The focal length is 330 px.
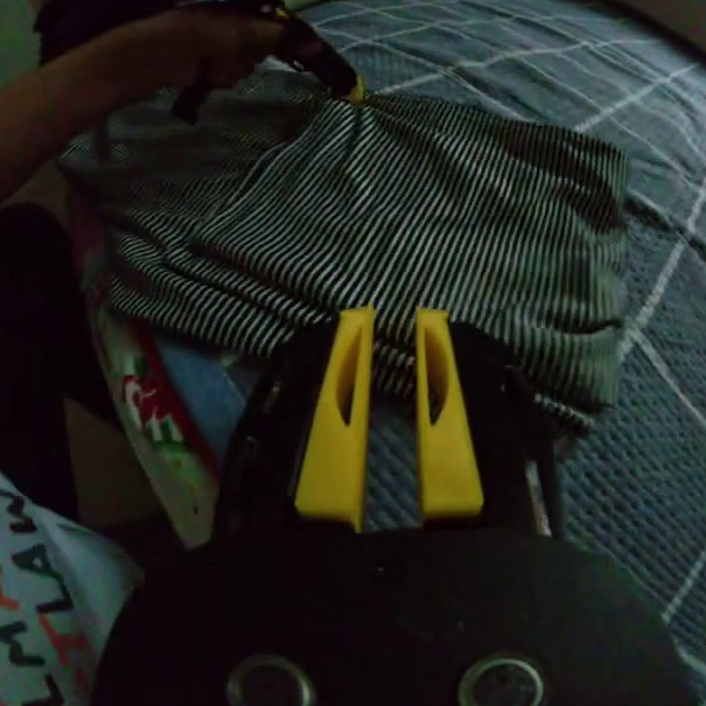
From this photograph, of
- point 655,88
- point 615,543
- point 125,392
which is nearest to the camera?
point 615,543

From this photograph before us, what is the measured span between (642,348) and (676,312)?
0.104m

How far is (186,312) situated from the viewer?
32.6cm

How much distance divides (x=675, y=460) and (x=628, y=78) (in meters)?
1.089

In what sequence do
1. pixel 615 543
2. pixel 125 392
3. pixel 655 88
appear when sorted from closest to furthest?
pixel 615 543 → pixel 125 392 → pixel 655 88

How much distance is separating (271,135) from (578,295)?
46.9 cm

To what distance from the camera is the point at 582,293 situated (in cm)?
27.1

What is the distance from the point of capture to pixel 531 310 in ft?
0.927

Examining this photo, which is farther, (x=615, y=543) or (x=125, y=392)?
(x=125, y=392)

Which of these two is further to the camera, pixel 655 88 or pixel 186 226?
pixel 655 88

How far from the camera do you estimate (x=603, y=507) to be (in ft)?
0.821

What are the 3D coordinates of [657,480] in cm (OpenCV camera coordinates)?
(32.7, 15.5, 24.8)

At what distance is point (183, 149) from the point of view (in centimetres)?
43.2

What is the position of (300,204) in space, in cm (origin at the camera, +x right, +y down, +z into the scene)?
(-6.6, -17.1, 36.1)

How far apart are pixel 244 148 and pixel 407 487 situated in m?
0.487

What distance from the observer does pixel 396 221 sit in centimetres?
34.3

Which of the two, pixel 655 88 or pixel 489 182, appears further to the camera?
pixel 655 88

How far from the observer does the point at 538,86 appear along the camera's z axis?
483mm

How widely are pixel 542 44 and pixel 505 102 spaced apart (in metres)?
0.513

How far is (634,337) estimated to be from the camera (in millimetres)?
301

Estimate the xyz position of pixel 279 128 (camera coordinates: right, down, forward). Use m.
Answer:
(-0.124, -0.334, 0.425)

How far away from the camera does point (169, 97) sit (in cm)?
47.5

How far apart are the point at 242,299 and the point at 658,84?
53.98 inches
